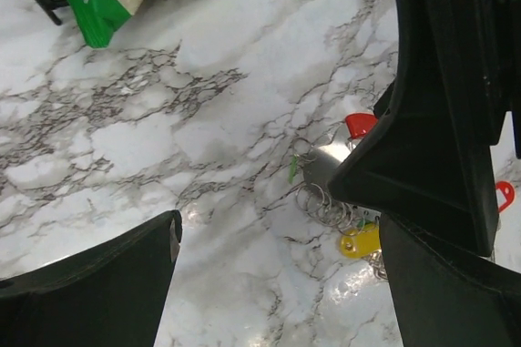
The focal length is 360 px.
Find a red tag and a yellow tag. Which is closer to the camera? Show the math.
Red tag: pixel (505, 188), depth ≈ 31.6 cm
Yellow tag: pixel (357, 245), depth ≈ 28.1 cm
Comparison: 28.1 < 31.6
Closer: yellow tag
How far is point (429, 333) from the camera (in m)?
0.096
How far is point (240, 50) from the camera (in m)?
0.289
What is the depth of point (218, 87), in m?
0.282
